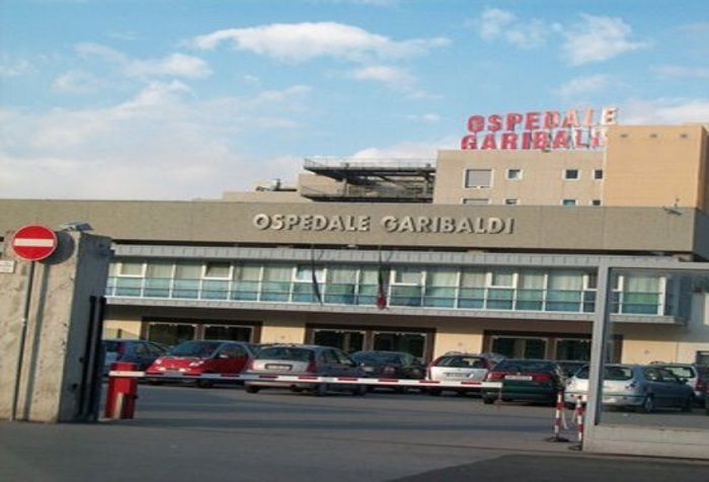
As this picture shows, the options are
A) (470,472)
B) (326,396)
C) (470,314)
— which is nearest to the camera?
(470,472)

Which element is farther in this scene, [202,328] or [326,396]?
[202,328]

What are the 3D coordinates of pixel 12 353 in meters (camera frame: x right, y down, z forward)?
(-5.24, 1.73, 17.70)

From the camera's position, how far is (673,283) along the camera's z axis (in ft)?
61.8

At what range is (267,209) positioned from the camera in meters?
62.1

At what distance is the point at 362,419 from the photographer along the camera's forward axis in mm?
21906

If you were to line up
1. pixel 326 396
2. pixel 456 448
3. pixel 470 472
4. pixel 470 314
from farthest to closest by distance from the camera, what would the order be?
pixel 470 314
pixel 326 396
pixel 456 448
pixel 470 472

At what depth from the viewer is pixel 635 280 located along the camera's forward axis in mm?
18922

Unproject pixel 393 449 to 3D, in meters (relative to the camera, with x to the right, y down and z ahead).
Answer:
(0.55, 2.93, 16.27)

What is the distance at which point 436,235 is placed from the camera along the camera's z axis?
59875mm

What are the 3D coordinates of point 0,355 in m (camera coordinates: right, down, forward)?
(-5.44, 1.77, 17.75)

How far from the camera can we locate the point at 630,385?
57.7 feet

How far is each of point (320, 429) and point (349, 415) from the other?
3966 mm

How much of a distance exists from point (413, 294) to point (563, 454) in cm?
3852

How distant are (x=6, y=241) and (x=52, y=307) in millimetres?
1460

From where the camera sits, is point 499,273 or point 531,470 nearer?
point 531,470

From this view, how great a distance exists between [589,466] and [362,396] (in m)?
16.8

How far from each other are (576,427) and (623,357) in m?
1.91

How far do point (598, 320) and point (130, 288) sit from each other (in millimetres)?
44953

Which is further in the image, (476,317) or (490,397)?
(476,317)

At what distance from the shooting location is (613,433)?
1700cm

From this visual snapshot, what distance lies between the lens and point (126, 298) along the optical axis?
59125mm

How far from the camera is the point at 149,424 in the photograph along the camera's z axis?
18453 millimetres
